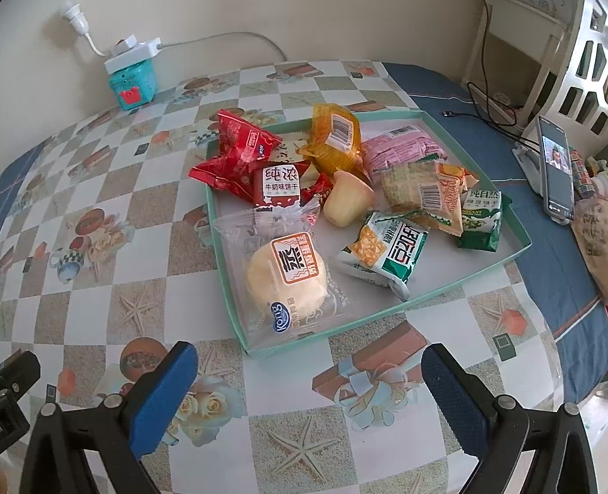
Estimate the camera's range to pixel (140, 67). Give it in centimetres. Just the number.
34.2
Find the distance between pixel (503, 141) and the camera. Give it in centimetres. Just the number.
34.8
Depth estimate for pixel (195, 413), please. Give it in centimetres. Just the number.
15.5
Estimate depth: pixel (503, 318). Give it in centimetres. Just the number.
19.0
depth of pixel (166, 435)
Give it in centimetres. Just the number.
14.2
How far does the camera sit from pixel (352, 487) in centimetres? Just the number.
12.2
does pixel (164, 87) exceed 90 cm in distance from the camera
(Y/N)
N.
